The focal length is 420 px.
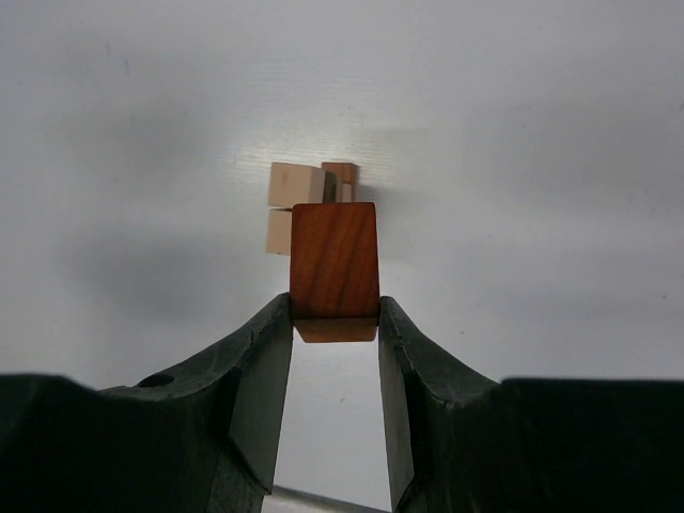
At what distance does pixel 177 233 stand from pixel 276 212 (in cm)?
20.4

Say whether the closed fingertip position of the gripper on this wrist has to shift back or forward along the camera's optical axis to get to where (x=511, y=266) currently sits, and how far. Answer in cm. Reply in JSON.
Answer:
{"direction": "forward", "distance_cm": 21.6}

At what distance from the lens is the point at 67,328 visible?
49.2cm

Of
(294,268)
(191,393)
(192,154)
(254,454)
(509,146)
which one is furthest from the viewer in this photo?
(192,154)

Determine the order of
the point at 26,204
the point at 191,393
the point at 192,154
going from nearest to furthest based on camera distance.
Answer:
the point at 191,393, the point at 192,154, the point at 26,204

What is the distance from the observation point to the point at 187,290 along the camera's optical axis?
44.6 cm

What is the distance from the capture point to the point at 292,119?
39.8 centimetres

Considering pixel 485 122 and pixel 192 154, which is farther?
pixel 192 154

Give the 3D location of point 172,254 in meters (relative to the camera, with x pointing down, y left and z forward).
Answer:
(0.001, 0.190, 0.446)

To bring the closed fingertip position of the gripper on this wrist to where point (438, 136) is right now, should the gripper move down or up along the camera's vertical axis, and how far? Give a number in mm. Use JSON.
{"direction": "up", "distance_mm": 122}

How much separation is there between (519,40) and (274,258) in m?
0.29

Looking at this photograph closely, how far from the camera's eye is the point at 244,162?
0.41 meters

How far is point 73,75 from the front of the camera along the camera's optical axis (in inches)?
17.76

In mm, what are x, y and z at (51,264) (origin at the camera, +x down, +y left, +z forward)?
(12, 350, 486)

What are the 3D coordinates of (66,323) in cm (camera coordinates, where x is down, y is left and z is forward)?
(8.1, 33.5, 49.1)

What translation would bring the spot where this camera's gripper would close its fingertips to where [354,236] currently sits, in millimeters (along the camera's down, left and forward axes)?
(-25, -7, -4)

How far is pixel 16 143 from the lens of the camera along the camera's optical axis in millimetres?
480

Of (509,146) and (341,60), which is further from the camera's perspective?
(341,60)

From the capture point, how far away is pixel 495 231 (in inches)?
14.39

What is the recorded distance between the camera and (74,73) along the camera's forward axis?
0.45 m

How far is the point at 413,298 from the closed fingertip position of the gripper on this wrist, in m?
0.25

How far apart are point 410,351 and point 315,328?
57 millimetres

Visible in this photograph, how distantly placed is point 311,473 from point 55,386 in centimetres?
45.5

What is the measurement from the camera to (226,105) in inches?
16.23

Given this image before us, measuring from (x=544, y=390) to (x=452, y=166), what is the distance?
35.4 centimetres

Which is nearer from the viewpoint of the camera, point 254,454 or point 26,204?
point 254,454

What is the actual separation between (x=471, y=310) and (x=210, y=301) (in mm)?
265
